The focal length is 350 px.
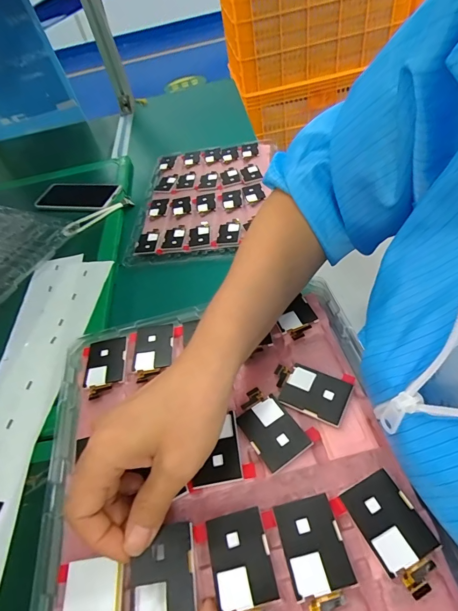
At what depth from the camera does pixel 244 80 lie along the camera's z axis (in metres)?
1.345

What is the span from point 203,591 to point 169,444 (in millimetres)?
93

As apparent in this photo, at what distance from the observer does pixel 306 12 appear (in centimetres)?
124.3

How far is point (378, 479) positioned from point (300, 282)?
0.153 m

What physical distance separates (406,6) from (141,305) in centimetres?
153.2

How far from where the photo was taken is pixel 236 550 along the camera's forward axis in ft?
0.691

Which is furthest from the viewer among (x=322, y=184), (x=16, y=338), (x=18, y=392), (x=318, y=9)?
(x=318, y=9)

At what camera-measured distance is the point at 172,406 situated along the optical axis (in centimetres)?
19.8

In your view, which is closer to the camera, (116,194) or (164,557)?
(164,557)

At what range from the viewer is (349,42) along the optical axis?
1.325m

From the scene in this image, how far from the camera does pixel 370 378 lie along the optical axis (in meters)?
0.208

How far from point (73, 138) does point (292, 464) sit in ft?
3.376

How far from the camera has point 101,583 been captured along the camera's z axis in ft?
0.697

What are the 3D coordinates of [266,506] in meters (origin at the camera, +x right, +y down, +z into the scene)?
(0.024, 0.131, 0.230)

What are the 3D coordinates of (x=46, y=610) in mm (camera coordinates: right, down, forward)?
(-112, 186, 217)

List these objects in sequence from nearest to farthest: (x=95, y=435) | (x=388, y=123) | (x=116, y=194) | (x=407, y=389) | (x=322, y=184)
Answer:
(x=407, y=389) → (x=95, y=435) → (x=388, y=123) → (x=322, y=184) → (x=116, y=194)

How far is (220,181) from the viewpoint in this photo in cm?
65.6

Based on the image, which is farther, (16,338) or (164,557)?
(16,338)

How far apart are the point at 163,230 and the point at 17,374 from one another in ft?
0.978

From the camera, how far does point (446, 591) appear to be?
0.189m

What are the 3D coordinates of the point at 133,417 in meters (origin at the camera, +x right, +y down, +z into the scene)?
(-0.053, 0.062, 0.197)

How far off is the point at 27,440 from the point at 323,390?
31.8cm

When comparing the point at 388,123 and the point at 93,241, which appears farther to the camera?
the point at 93,241
